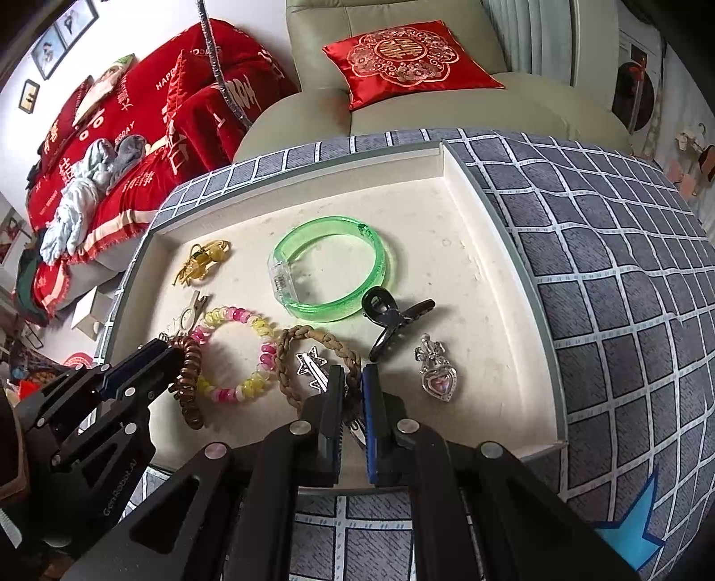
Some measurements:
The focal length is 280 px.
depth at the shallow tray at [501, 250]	130 millimeters
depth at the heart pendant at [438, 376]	127 millimeters
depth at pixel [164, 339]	173 millimeters
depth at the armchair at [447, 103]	446 millimeters
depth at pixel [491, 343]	132 millimeters
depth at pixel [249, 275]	193 millimeters
